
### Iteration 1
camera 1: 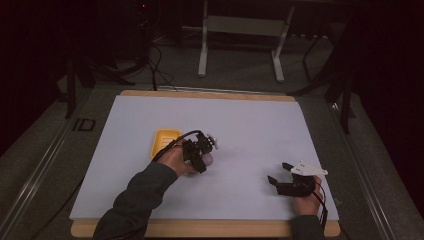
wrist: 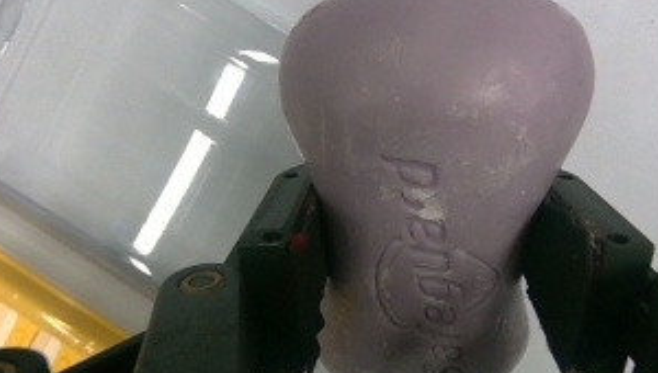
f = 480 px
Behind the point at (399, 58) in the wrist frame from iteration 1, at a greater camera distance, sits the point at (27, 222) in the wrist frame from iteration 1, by ten centimetres.

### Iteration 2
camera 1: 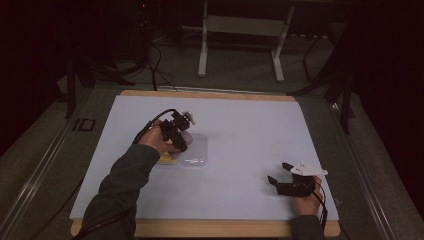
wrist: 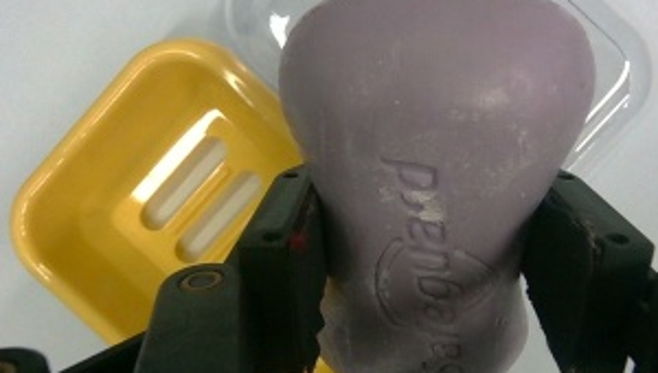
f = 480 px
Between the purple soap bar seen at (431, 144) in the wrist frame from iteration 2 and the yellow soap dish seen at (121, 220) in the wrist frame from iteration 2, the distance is fifteen centimetres.
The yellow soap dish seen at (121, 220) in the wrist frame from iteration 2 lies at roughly eighteen centimetres from the camera.

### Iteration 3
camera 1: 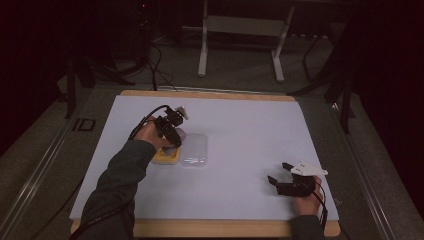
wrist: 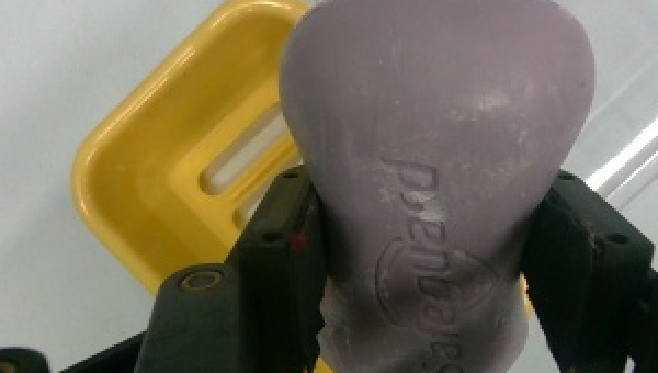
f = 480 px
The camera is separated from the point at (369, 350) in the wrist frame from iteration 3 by nine centimetres.
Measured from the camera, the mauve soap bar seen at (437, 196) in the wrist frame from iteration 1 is seven centimetres away.
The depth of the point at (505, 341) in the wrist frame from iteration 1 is nine centimetres.
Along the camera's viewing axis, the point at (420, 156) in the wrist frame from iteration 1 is seven centimetres out.
